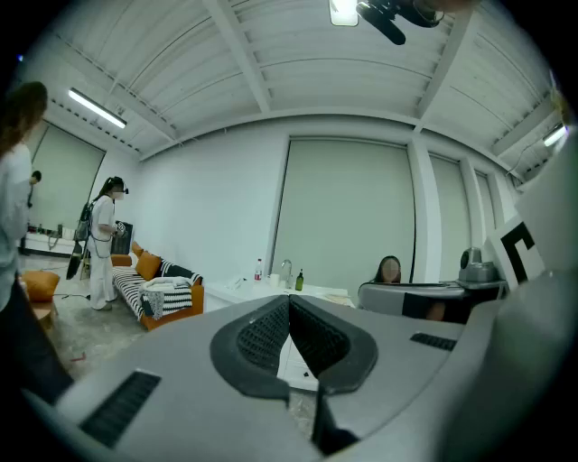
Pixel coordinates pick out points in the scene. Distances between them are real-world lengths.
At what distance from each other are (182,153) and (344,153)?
112.16 inches

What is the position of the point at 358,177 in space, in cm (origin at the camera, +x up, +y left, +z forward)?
(62.1, -82.5, 145.2)

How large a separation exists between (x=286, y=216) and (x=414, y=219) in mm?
1508

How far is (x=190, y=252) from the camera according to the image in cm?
162.2

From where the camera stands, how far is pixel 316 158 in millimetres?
1600

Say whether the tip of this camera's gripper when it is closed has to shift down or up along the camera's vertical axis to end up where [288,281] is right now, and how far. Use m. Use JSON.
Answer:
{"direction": "down", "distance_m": 0.424}

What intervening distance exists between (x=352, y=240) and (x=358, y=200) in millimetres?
454

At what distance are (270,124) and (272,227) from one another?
147.7 centimetres

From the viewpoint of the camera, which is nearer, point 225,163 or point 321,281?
point 321,281

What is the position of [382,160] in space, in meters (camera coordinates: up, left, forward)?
(0.884, -1.193, 1.417)

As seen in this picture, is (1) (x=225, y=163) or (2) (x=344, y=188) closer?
(2) (x=344, y=188)

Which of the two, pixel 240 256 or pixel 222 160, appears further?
pixel 222 160

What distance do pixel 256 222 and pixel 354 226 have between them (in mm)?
1061

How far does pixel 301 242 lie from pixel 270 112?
1693mm

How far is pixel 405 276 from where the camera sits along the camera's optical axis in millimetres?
1171

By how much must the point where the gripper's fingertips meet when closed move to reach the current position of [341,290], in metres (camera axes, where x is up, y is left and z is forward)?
(-0.527, -0.506, 1.087)

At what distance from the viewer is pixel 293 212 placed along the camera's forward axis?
1549mm

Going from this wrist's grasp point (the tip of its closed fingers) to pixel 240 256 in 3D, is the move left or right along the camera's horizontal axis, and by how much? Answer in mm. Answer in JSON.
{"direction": "left", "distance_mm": 526}

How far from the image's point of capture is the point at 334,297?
1.033 meters

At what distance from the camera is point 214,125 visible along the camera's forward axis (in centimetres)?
165.5

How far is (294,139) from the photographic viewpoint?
67.25 inches

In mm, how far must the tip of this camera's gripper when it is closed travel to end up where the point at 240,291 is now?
978

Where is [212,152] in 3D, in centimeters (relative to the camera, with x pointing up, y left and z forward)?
(120.8, 118.4, 181.6)

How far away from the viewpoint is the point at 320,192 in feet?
4.987

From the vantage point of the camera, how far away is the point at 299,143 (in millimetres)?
1690
